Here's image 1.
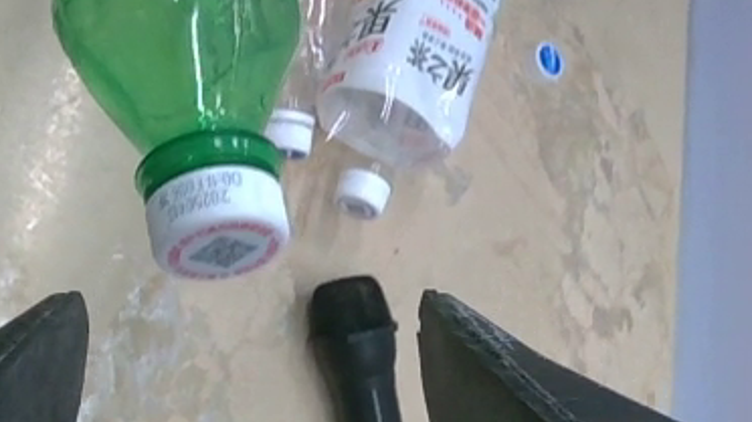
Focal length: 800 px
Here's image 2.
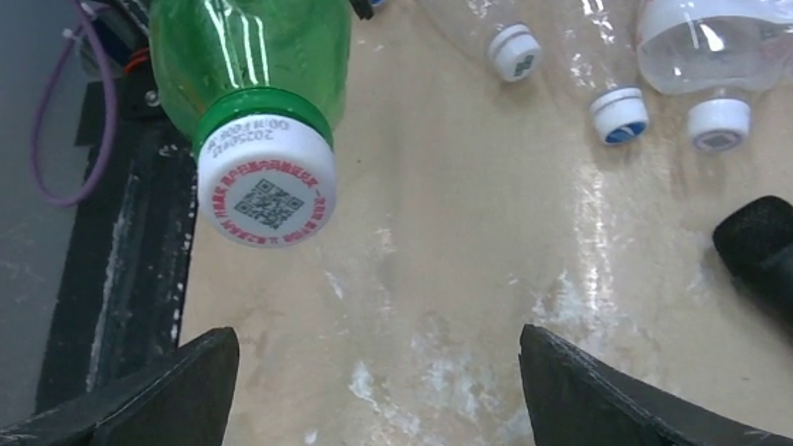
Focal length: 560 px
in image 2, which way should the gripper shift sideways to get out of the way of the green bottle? right
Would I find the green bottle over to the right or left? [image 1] left
